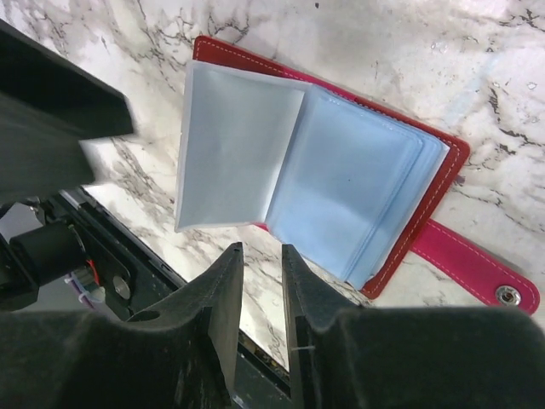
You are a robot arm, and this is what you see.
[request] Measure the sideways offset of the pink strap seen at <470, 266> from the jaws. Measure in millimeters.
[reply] Roughly 100mm to the right.
